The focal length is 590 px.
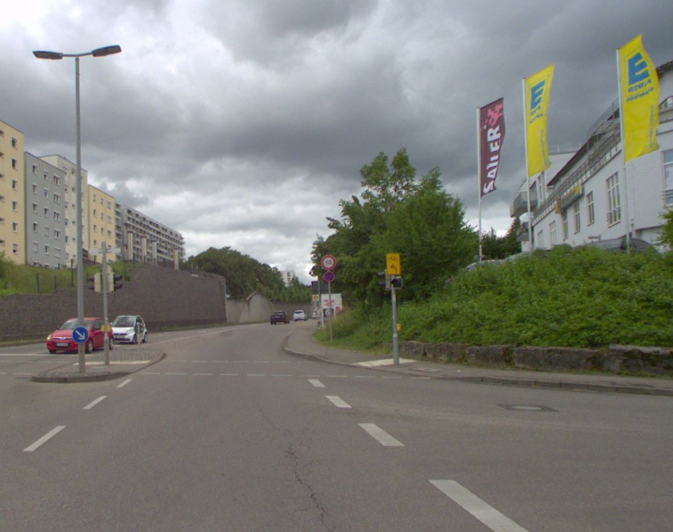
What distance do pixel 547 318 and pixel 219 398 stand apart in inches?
419

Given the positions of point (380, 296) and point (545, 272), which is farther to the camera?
point (380, 296)

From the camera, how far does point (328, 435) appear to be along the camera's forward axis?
7.43m

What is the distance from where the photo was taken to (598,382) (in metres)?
14.1

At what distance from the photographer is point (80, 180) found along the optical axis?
1409 cm

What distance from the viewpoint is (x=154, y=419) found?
810 centimetres

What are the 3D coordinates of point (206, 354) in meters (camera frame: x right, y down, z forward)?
(-4.89, 3.21, 21.02)

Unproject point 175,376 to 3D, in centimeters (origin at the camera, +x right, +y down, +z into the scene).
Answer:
(-400, 267, 1383)

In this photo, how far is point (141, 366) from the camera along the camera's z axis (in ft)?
52.3

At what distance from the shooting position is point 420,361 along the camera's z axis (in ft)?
60.1

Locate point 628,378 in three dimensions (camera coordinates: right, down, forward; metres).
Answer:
(6.10, 2.51, 14.63)

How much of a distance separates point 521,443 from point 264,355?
46.9ft

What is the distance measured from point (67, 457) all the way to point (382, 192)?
27.2m

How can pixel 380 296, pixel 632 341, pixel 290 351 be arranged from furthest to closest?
pixel 380 296
pixel 290 351
pixel 632 341

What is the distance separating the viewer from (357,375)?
15091 millimetres

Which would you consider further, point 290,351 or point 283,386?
point 290,351

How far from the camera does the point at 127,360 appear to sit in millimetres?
17713

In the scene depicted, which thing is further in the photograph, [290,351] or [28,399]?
[290,351]

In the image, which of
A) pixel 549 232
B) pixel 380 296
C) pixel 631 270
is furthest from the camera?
pixel 549 232

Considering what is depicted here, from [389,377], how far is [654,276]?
7.99 meters

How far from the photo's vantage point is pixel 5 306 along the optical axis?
29.7 m

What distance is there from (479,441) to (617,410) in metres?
4.02

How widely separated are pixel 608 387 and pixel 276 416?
325 inches
